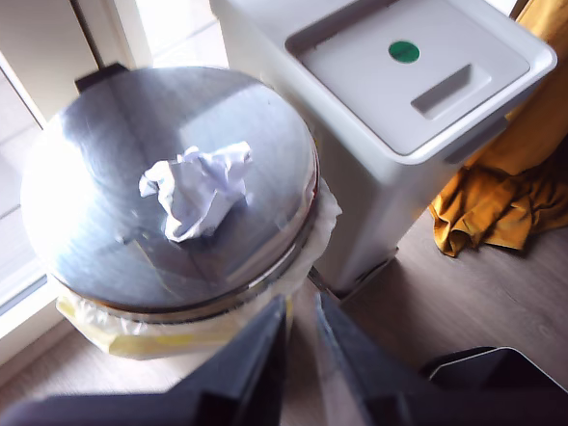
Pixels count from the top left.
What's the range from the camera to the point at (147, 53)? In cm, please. Around 69.4 centimeters.
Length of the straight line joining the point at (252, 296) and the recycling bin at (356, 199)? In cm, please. I'd say 21.2 centimeters.
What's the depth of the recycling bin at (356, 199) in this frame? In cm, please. It's roughly 54.6 centimeters from the lens.
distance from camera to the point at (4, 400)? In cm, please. Roughly 96.0 centimeters.
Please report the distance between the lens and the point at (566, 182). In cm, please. It's 121.9 centimeters away.
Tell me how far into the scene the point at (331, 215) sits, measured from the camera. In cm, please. 45.3 centimeters, roughly.
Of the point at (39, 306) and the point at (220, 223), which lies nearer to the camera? The point at (220, 223) is closer.
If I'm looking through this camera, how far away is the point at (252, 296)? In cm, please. Depth: 39.9 centimeters.
